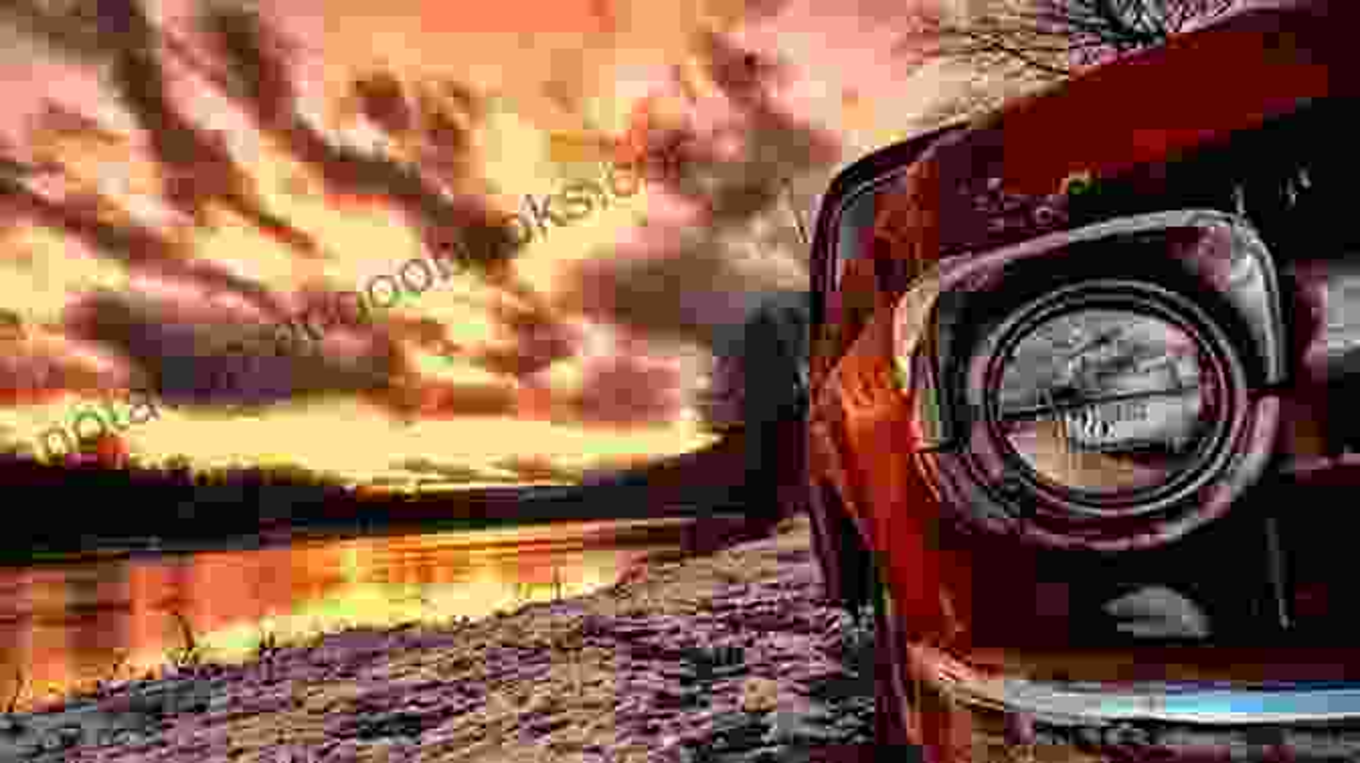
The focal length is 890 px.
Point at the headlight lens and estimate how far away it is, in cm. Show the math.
Position in the image: (1103, 399)
Edges: (994, 397), (1213, 403)
Apparent span = √((1213 − 994)² + (403 − 397)²) = 219 px
Real span ≈ 15.9 cm
Distance = focal length × real span / apparent span = 890 × 15.9 / 219 = 64.6 cm
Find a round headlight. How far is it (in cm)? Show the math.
Position in the image: (1101, 403)
Edges: (970, 426), (1245, 381)
Apparent span = √((1245 − 970)² + (426 − 381)²) = 279 px
Real span ≈ 20.2 cm
Distance = focal length × real span / apparent span = 890 × 20.2 / 279 = 64.4 cm
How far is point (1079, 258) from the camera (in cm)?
63.8
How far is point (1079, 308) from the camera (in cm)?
64.6
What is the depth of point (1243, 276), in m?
0.61
